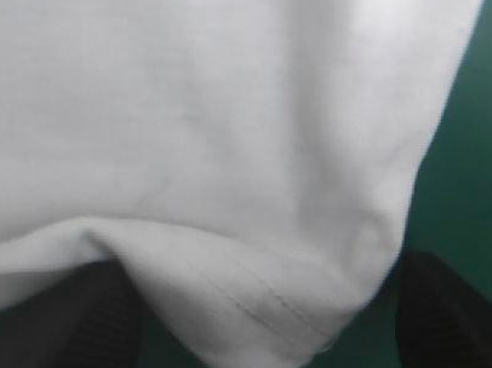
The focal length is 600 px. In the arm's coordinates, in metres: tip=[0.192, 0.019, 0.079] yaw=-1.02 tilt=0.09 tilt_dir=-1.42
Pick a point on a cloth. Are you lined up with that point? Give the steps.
Cloth: at (179, 76)
Spot straight below the gripper: (269, 290)
Error right in the image ~ -0.016 m
Error up in the image ~ 0.044 m
Image right, in the arm's axes = (cos(yaw), sin(yaw)) = (cos(-1.02), sin(-1.02)) = (0.523, -0.852)
Image up, in the arm's axes = (-sin(yaw), cos(yaw)) = (0.852, 0.523)
Move = error right * image right + error up * image up = -0.016 * (0.523, -0.852) + 0.044 * (0.852, 0.523) = (0.029, 0.037) m
New position = tip + move = (0.192, 0.019) + (0.029, 0.037) = (0.221, 0.056) m
Length of the move = sqrt(0.029**2 + 0.037**2) = 0.047 m
Lined up (within 0.02 m)? 0.047 >= 0.02, so no
